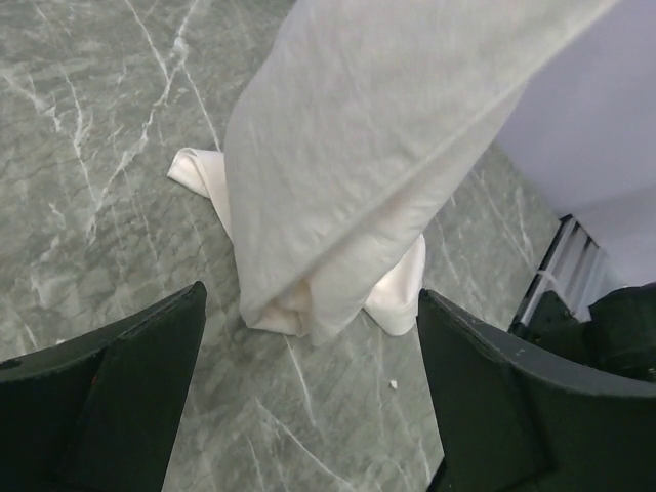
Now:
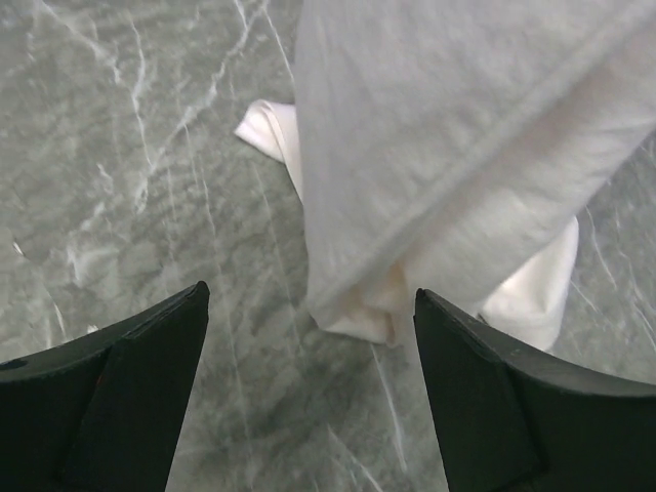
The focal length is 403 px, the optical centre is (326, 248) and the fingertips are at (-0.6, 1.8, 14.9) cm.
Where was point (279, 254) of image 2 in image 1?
[209, 272]
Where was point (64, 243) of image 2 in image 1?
[27, 272]
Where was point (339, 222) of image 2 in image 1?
[268, 254]
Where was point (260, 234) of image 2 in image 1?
[194, 256]
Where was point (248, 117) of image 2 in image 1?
[178, 161]
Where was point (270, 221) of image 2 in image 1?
[200, 246]
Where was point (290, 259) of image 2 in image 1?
[218, 275]
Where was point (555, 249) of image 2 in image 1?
[410, 258]
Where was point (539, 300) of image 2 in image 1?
[402, 295]
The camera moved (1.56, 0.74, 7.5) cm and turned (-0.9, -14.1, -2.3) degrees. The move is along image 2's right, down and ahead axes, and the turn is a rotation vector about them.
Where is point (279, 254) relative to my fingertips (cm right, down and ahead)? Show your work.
In image 1: (209, 272)
Lens distortion: small
Corrected for the turn = (209, 272) rotated by (0.9, 14.1, 2.3) degrees = (311, 262)
Parallax in x = 311 − 279 = 32 px
Pixels from centre = 311 − 326 = -15 px
Depth = (focal length × move right − pixels from centre × move ahead) ÷ parallax = (403 × 1.56 − (-15) × 7.5) ÷ 32 = (628.68 − (-112.5)) ÷ 32 = 741.18 ÷ 32 = 23.2 cm
Right of the camera = (x − centre x) × depth ÷ focal length = (279 − 326) × 23.2 ÷ 403 = -2.7 cm
Down from the camera = (y − centre y) × depth ÷ focal length = (254 − 248) × 23.2 ÷ 403 = 0.3 cm
From the fingertips = (right, down, depth) − fingertips = (-2.7, 0.3, 23.2) − (-0.6, 1.8, 14.9) = (-2.1, -1.5, 8.3) cm
If I closed now, would that point be between the fingertips? no
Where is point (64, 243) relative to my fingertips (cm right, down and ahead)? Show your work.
In image 1: (27, 272)
Lens distortion: small
Corrected for the turn = (27, 272) rotated by (0.9, 14.1, 2.3) degrees = (159, 254)
Parallax in x = 159 − 64 = 95 px
Pixels from centre = 159 − 326 = -167 px
Depth = (focal length × move right − pixels from centre × move ahead) ÷ parallax = (403 × 1.56 − (-167) × 7.5) ÷ 95 = (628.68 − (-1252.5)) ÷ 95 = 1881.18 ÷ 95 = 19.8 cm
Right of the camera ≈ -13.1 cm
Down from the camera ≈ -0.3 cm
From the fingertips = (right, down, depth) − fingertips = (-13.1, -0.3, 19.8) − (-0.6, 1.8, 14.9) = (-12.5, -2.1, 4.9) cm
If I closed now, would that point be between the fingertips? no
